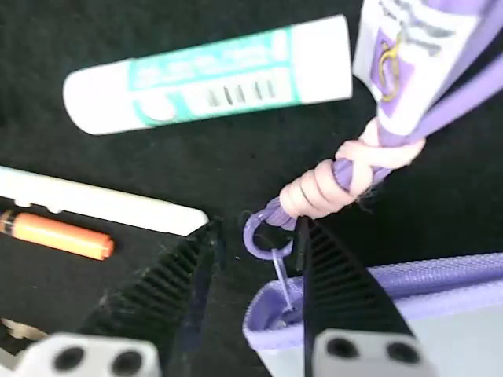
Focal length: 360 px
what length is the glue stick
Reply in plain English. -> It's 8.5 cm long.
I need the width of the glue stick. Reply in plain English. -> About 2.0 cm.
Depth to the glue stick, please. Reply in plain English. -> It's 9.5 cm away.
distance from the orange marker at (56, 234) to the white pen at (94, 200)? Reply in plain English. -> Around 3.1 cm.
